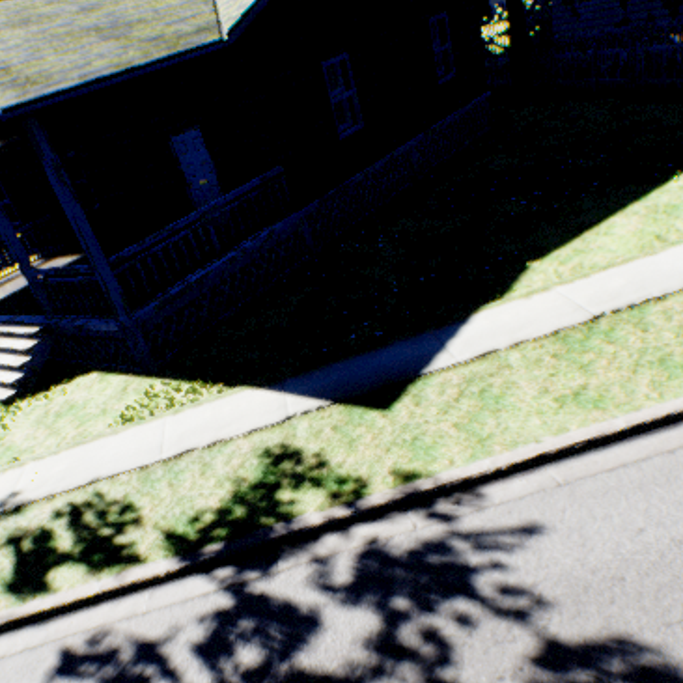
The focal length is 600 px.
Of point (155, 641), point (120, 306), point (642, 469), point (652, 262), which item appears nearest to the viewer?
point (155, 641)

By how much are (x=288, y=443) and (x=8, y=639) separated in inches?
142

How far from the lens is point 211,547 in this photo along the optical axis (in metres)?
5.66

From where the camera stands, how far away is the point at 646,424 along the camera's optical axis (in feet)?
19.3

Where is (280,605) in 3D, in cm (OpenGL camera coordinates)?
(-53, -232, -494)

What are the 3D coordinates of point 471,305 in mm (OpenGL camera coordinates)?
(1889, 476, -9373)

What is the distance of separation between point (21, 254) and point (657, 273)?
10347 mm

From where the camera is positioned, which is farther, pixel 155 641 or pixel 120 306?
pixel 120 306

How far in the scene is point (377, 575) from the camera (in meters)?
5.02

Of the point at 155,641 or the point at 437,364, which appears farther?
the point at 437,364

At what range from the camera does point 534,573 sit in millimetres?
4685

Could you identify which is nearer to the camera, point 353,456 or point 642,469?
point 642,469

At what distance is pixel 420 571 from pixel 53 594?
3.73 m

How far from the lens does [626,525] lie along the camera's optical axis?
4.93 m

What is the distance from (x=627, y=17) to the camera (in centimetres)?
2372

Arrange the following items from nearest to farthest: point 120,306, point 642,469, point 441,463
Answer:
1. point 642,469
2. point 441,463
3. point 120,306

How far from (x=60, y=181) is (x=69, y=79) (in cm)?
140

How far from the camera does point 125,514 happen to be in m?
6.53

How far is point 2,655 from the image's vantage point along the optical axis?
16.8 feet

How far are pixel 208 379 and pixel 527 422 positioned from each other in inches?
204

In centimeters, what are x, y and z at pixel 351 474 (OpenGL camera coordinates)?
(9, -142, -619)

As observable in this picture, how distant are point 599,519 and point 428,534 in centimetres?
139

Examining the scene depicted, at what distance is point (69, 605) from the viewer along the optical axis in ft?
17.9
